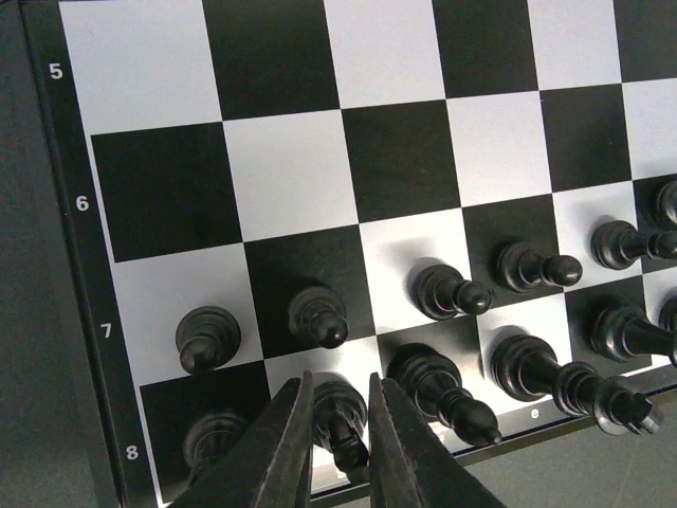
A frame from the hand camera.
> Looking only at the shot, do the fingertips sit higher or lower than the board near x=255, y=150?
lower
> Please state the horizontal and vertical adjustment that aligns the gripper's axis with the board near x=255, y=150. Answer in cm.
left: 2.3 cm / up: 4.9 cm
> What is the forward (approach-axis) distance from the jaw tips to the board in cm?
~3.7 cm
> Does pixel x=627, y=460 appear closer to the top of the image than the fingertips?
no
